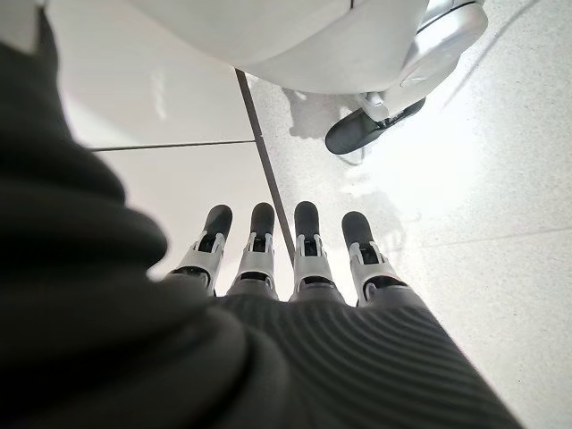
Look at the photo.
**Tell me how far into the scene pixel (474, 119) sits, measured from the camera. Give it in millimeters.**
439

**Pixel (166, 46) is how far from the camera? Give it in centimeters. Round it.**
33

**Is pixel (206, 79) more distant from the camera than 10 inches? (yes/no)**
yes

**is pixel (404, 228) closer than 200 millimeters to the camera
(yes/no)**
no

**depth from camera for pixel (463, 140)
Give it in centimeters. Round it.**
45

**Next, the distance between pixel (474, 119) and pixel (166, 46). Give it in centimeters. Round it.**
49

